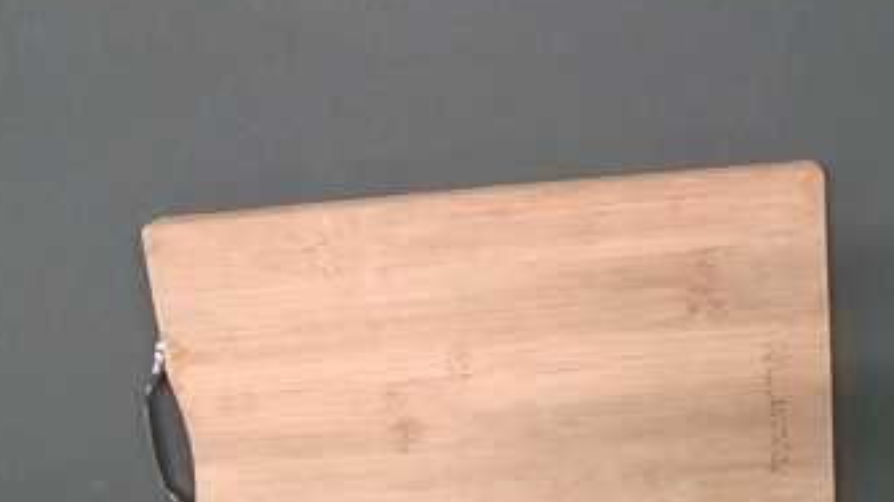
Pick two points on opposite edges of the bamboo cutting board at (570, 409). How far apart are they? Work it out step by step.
Physical size ≈ 32.6 cm
Edges: (190, 441), (828, 388)
Size in pixels = √((828 - 190)² + (441 - 388)²) = 640 px
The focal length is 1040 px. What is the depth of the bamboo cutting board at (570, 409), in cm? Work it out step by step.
Depth = focal length × physical size / size in pixels = 1040 × 32.6 / 640 = 53.0 cm
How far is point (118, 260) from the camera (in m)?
0.53
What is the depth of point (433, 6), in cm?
48.9
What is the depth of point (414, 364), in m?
0.52
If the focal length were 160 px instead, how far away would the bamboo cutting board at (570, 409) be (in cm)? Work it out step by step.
Depth = focal length × physical size / size in pixels = 160 × 32.6 / 640 = 8.2 cm
